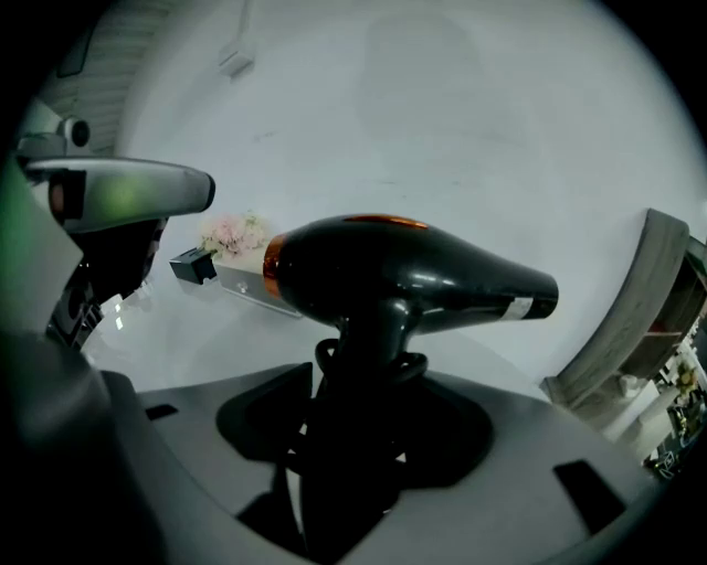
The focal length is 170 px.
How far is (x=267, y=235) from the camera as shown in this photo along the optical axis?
37.2 centimetres

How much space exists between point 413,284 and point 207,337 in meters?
0.338

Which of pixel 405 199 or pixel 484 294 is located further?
pixel 405 199

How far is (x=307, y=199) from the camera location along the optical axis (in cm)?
30.8

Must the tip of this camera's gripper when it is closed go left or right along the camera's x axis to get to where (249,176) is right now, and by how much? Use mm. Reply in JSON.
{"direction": "left", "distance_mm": 241}

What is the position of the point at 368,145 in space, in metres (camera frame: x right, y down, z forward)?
(0.023, -0.224, 0.229)

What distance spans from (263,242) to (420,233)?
37.6 centimetres

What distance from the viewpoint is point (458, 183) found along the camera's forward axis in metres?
0.215

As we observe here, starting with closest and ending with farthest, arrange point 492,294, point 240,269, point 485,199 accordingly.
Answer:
point 492,294 → point 485,199 → point 240,269

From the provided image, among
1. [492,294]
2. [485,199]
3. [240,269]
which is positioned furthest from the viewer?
[240,269]

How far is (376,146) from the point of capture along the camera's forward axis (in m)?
0.227

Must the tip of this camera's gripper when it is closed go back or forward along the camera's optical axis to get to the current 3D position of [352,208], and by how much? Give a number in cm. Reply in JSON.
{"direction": "forward", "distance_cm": 18.5}

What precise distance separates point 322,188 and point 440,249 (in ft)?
0.929

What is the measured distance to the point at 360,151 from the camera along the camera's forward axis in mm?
238

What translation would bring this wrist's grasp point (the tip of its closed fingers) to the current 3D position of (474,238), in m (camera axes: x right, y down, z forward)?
(0.214, -0.126, 0.140)

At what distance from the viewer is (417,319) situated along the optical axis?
85 millimetres

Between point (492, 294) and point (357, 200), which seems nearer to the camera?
point (492, 294)

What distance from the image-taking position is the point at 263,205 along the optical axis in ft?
1.131

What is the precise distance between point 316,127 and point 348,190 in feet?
0.442

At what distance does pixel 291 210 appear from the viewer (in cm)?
33.1

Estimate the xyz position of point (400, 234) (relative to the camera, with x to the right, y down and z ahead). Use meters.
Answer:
(0.024, -0.024, 0.083)

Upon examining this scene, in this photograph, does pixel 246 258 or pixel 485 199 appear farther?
pixel 246 258

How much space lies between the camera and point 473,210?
0.742 feet

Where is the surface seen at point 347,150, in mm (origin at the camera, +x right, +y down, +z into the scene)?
(-12, -224, 242)

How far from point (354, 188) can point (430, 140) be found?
14.8cm

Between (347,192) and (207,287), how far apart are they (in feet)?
1.360

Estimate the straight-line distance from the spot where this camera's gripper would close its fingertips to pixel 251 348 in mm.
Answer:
198
